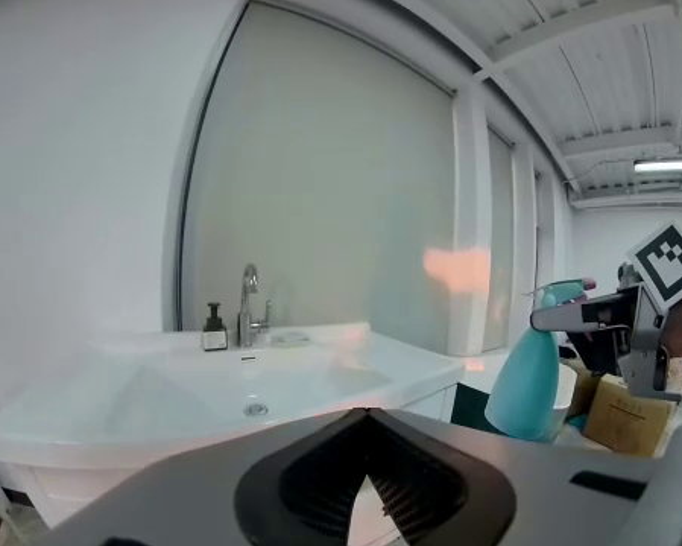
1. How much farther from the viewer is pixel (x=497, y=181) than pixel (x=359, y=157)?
Just about 27.1 inches.
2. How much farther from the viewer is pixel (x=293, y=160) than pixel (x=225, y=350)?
Just about 13.7 inches.
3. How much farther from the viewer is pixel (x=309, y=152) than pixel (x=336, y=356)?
Just about 10.5 inches.
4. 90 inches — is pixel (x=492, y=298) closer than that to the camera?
yes
